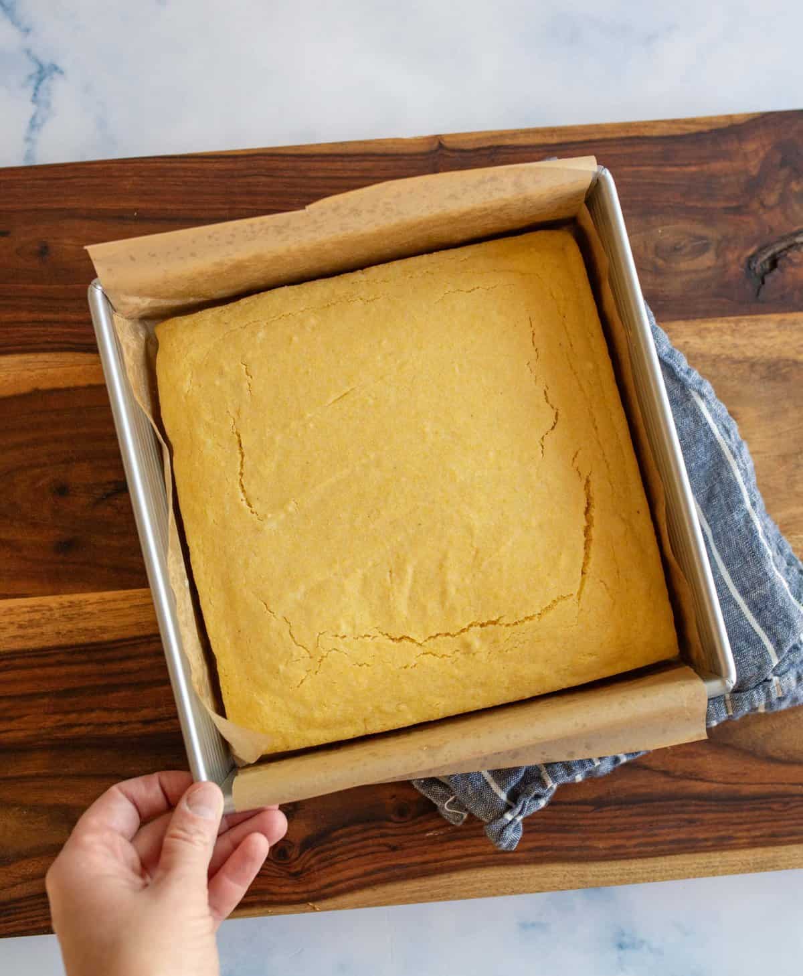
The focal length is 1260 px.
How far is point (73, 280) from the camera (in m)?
0.567
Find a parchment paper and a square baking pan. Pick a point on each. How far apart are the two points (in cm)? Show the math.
Parchment paper: at (336, 251), depth ≈ 51.9 cm
Square baking pan: at (660, 440), depth ≈ 49.0 cm
Offset in the image plane ≈ 15.0 cm
Depth offset = 51.9 - 49.0 = 2.9 cm
Total distance = √(offset in the image plane² + depth offset²) = √(15.0² + 2.9²) = 15.3 cm
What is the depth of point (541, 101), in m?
0.608
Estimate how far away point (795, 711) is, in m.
0.551
